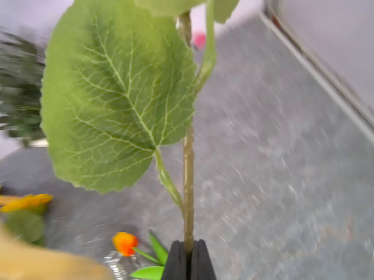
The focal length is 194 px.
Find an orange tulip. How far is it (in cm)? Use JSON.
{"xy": [125, 242], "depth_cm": 32.9}
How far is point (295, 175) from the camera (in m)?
0.307
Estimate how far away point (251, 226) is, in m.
0.300
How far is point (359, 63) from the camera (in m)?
0.340
